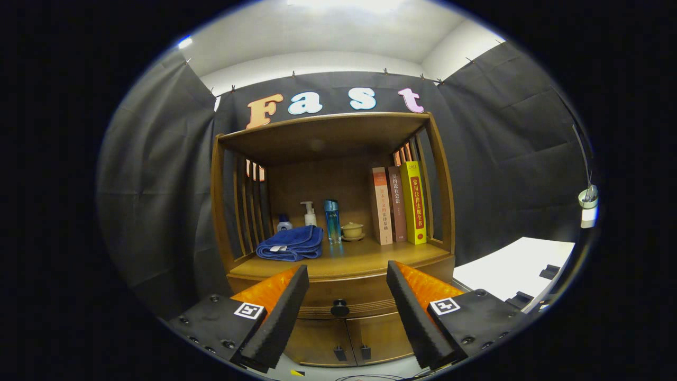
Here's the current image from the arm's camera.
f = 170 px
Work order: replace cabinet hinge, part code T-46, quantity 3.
Find the distance between the point at <338, 296> and the camera.
=> Roughly 0.314 meters.
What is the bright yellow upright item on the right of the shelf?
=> Book
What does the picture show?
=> A fisheye view of a wooden cabinet holding books, bottles and a blue cloth, with black gripper fingers in front and dark curtains behind.
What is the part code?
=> T-46
How far from the camera would you say the point at <344, 259> is?
=> The point at <344, 259> sits about 0.424 meters away.
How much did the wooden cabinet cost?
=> Can't tell from the photo.
